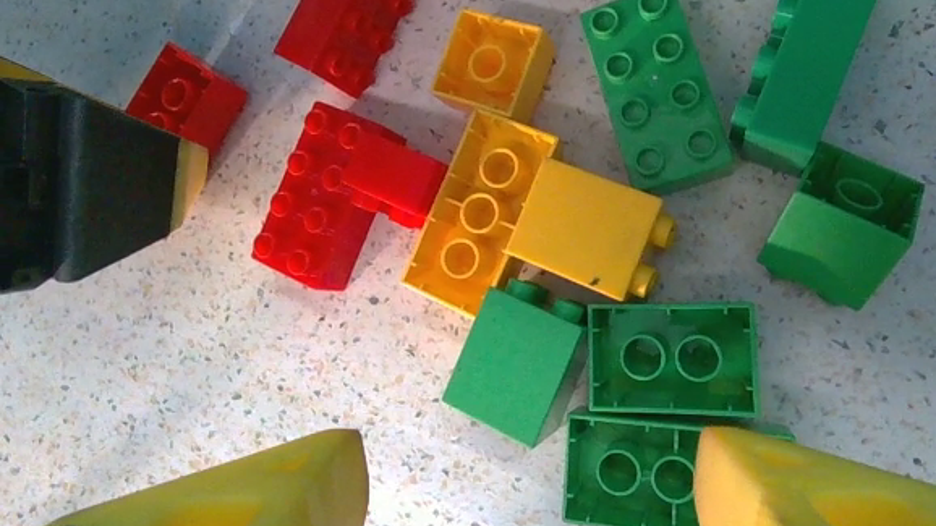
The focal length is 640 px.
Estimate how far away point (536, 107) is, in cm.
22.9
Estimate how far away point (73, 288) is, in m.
0.28
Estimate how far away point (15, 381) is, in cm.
28.4
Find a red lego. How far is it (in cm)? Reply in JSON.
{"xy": [182, 97], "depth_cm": 25.5}
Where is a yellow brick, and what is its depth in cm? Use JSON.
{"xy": [588, 229], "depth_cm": 18.6}
